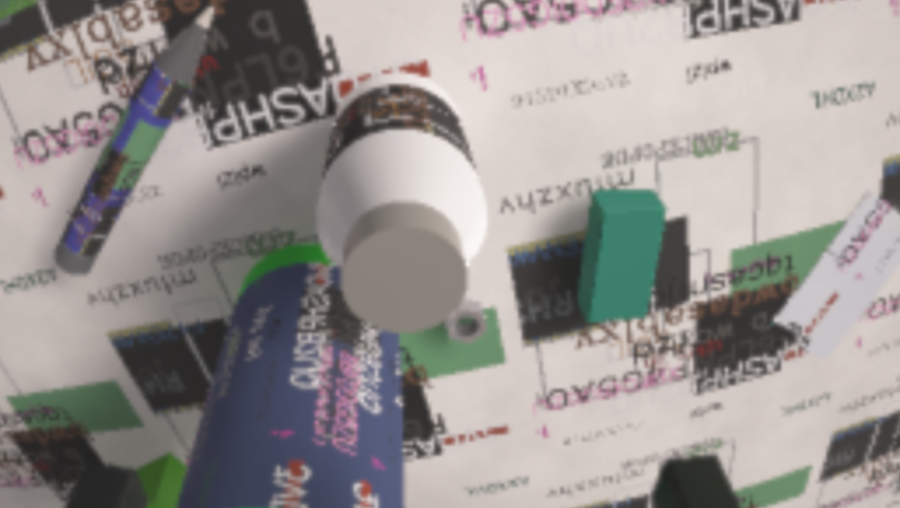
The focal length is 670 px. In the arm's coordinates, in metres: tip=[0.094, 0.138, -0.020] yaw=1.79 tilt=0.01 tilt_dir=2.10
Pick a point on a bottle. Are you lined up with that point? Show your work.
Bottle: at (400, 204)
Going straight down, the gripper lands at: (394, 271)
Offset right in the picture ~ 0.002 m
Offset up in the picture ~ 0.012 m
Picture right, in the arm's axes = (cos(yaw), sin(yaw)) = (cos(1.79), sin(1.79)) = (-0.217, 0.976)
Picture up, in the arm's axes = (-sin(yaw), cos(yaw)) = (-0.976, -0.217)
Move = offset right * picture right + offset up * picture up = 0.002 * (-0.217, 0.976) + 0.012 * (-0.976, -0.217) = (-0.012, -0.001) m
Target = tip + move = (0.094, 0.138) + (-0.012, -0.001) = (0.082, 0.137) m
Length of the move = sqrt((-0.012)**2 + (-0.001)**2) = 0.012 m
Lined up (within 0.02 m)? 0.012 < 0.02, so yes
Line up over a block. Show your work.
Block: at (621, 254)
Going straight down, the gripper lands at: (394, 271)
Offset right in the picture ~ 0.087 m
Offset up in the picture ~ -0.046 m (measured parallel to the ground, though from here the point appears above the landing spot)
Picture right, in the arm's axes = (cos(yaw), sin(yaw)) = (cos(1.79), sin(1.79)) = (-0.217, 0.976)
Picture up, in the arm's axes = (-sin(yaw), cos(yaw)) = (-0.976, -0.217)
Move = offset right * picture right + offset up * picture up = 0.087 * (-0.217, 0.976) + (-0.046) * (-0.976, -0.217) = (0.026, 0.095) m
Target = tip + move = (0.094, 0.138) + (0.026, 0.095) = (0.120, 0.233) m
Length of the move = sqrt(0.026**2 + 0.095**2) = 0.098 m
Lined up to begin with (within 0.02 m)? 0.098 >= 0.02, so no
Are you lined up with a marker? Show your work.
Marker: at (131, 148)
Going straight down, the gripper lands at: (394, 271)
Offset right in the picture ~ -0.092 m
Offset up in the picture ~ 0.002 m
Picture right, in the arm's axes = (cos(yaw), sin(yaw)) = (cos(1.79), sin(1.79)) = (-0.217, 0.976)
Picture up, in the arm's axes = (-sin(yaw), cos(yaw)) = (-0.976, -0.217)
Move = offset right * picture right + offset up * picture up = -0.092 * (-0.217, 0.976) + 0.002 * (-0.976, -0.217) = (0.018, -0.090) m
Target = tip + move = (0.094, 0.138) + (0.018, -0.090) = (0.112, 0.048) m
Length of the move = sqrt(0.018**2 + (-0.090)**2) = 0.092 m
Lined up (within 0.02 m)? 0.092 >= 0.02, so no
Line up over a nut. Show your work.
Nut: at (471, 327)
Going straight down, the gripper lands at: (394, 271)
Offset right in the picture ~ 0.032 m
Offset up in the picture ~ -0.089 m
Picture right, in the arm's axes = (cos(yaw), sin(yaw)) = (cos(1.79), sin(1.79)) = (-0.217, 0.976)
Picture up, in the arm's axes = (-sin(yaw), cos(yaw)) = (-0.976, -0.217)
Move = offset right * picture right + offset up * picture up = 0.032 * (-0.217, 0.976) + (-0.089) * (-0.976, -0.217) = (0.080, 0.051) m
Target = tip + move = (0.094, 0.138) + (0.080, 0.051) = (0.174, 0.189) m
Length of the move = sqrt(0.080**2 + 0.051**2) = 0.095 m
Lined up to begin with (within 0.02 m)? 0.095 >= 0.02, so no
